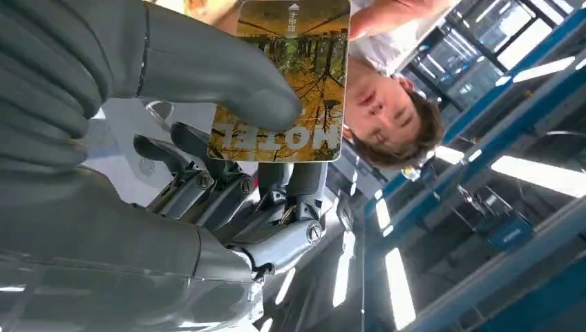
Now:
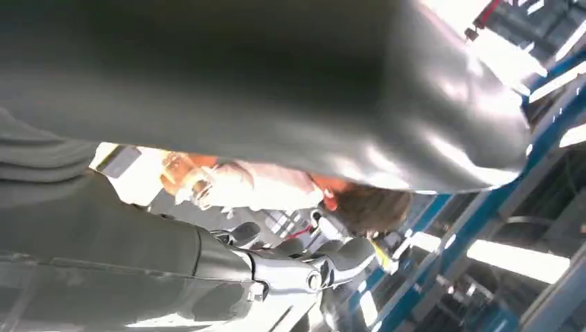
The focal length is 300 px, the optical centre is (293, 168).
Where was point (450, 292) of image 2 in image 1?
[468, 200]
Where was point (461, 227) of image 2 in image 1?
[489, 143]
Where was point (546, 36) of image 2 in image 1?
out of view
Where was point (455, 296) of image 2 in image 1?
[473, 205]
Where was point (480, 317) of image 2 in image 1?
[494, 225]
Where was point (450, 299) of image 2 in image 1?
[466, 207]
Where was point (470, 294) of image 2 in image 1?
[488, 204]
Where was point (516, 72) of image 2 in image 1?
out of view
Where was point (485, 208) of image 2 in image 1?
[518, 125]
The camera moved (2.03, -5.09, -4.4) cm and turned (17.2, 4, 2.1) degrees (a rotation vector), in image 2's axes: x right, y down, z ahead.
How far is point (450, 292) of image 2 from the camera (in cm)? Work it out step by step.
In image 1: (468, 200)
Lens distortion: small
Corrected for the turn = (468, 200) rotated by (-17.2, -4, -2.1) degrees = (456, 287)
Parallax in x = 456 − 450 = 6 px, too small to triangulate
Estimated depth ≈ 215.4 cm
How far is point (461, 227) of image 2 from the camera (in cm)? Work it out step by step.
In image 1: (489, 143)
Lens distortion: small
Corrected for the turn = (489, 143) rotated by (-17.2, -4, -2.1) degrees = (464, 227)
Parallax in x = 464 − 461 = 3 px, too small to triangulate
Estimated depth ≈ 357.3 cm
